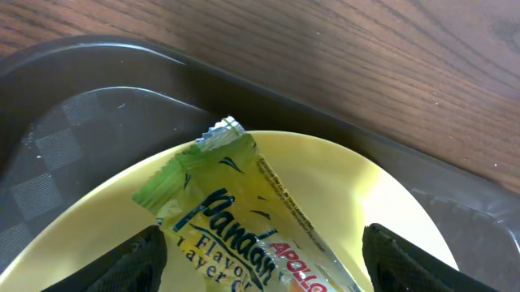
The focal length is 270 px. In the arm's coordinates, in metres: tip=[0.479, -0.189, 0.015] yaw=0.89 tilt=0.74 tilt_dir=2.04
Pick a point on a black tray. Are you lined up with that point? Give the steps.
Black tray: pixel (109, 98)
Going straight down, the gripper lands at: (257, 238)
Gap right in the picture ≈ -0.057 m
Gap up in the picture ≈ 0.053 m
Picture right, in the arm's axes = (cos(yaw), sin(yaw)) = (cos(0.89), sin(0.89)) = (0.629, 0.777)
Picture up, in the arm's axes = (-sin(yaw), cos(yaw)) = (-0.777, 0.629)
Move = gap right · picture right + gap up · picture up = -0.057 · (0.629, 0.777) + 0.053 · (-0.777, 0.629) = (-0.077, -0.011) m
New position = tip + move = (0.479, -0.189) + (-0.077, -0.011) = (0.402, -0.200) m
Distance to move = √((-0.077)² + (-0.011)²) = 0.078 m
Lined up (within 0.02 m)? 0.078 ≥ 0.02, so no
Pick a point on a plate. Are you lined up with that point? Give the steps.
Plate: pixel (349, 195)
Going straight down, the gripper lands at: (257, 238)
Gap right in the picture ≈ 0.044 m
Gap up in the picture ≈ 0.017 m
Picture right, in the arm's axes = (cos(yaw), sin(yaw)) = (cos(0.89), sin(0.89)) = (0.629, 0.777)
Picture up, in the arm's axes = (-sin(yaw), cos(yaw)) = (-0.777, 0.629)
Move = gap right · picture right + gap up · picture up = 0.044 · (0.629, 0.777) + 0.017 · (-0.777, 0.629) = (0.014, 0.045) m
New position = tip + move = (0.479, -0.189) + (0.014, 0.045) = (0.493, -0.144) m
Distance to move = √(0.014² + 0.045²) = 0.047 m
Lined up (within 0.02 m)? 0.047 ≥ 0.02, so no
